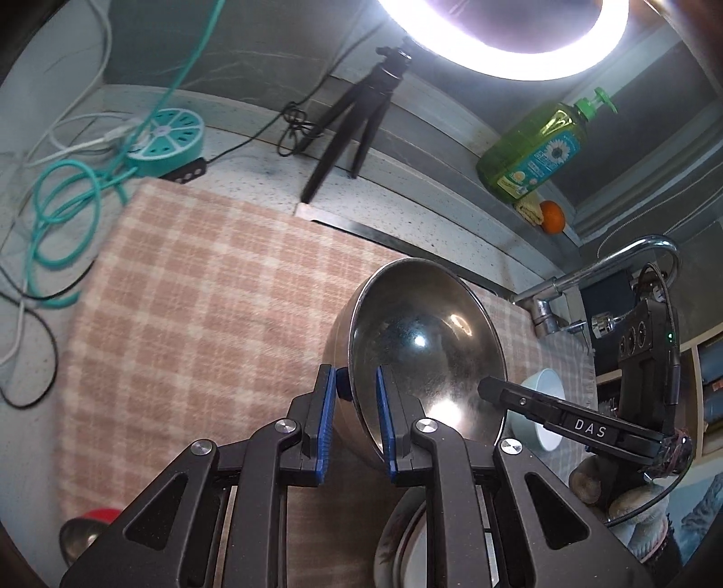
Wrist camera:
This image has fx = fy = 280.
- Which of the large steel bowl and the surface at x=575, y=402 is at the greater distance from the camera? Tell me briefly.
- The surface at x=575, y=402 is more distant.
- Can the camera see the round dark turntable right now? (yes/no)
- no
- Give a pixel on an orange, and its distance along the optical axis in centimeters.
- x=552, y=216, 44.5 centimeters
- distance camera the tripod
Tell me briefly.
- Maybe 24.7 centimeters.
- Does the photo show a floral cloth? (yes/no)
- no
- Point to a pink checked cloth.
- x=194, y=298
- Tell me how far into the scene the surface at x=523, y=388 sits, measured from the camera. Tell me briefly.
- Somewhere near 16.6 centimeters.
